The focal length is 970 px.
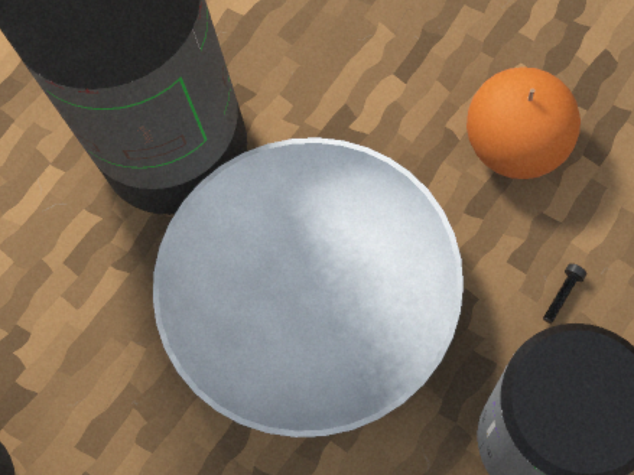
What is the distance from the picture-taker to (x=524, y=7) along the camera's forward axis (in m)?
0.595

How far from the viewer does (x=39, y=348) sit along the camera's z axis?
545 millimetres

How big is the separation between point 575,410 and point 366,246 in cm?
18.4

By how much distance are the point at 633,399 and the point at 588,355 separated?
0.079 ft

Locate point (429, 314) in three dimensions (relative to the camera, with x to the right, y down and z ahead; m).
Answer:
(0.060, 0.040, 0.516)

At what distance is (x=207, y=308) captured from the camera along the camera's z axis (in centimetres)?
53.3

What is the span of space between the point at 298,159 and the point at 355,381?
0.413 ft

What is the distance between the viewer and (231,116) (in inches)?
20.60

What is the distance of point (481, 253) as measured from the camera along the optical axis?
1.788ft

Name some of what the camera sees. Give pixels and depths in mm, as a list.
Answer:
- bowl (308, 288): 541 mm
- can (569, 415): 393 mm
- bolt (565, 290): 526 mm

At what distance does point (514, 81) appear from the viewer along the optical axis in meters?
0.517

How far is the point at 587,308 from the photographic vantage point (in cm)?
53.1

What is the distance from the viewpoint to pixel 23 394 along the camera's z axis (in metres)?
0.537

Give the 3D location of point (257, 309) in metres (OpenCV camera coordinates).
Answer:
(-0.032, 0.040, 0.539)
